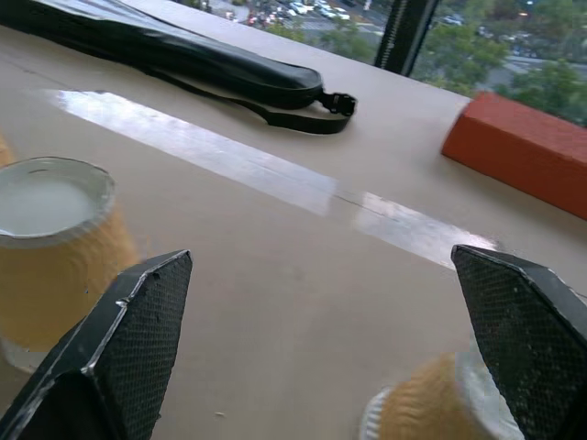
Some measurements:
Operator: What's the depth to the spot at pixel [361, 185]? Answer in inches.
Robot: About 13.0 inches from the camera.
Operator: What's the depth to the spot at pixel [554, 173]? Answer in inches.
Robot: About 13.9 inches from the camera.
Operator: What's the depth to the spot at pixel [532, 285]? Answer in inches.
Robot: About 2.7 inches from the camera.
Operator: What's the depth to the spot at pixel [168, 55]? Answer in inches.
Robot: About 16.3 inches from the camera.
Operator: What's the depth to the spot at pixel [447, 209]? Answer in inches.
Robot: About 12.7 inches from the camera.
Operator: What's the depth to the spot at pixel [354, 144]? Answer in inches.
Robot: About 15.3 inches from the camera.
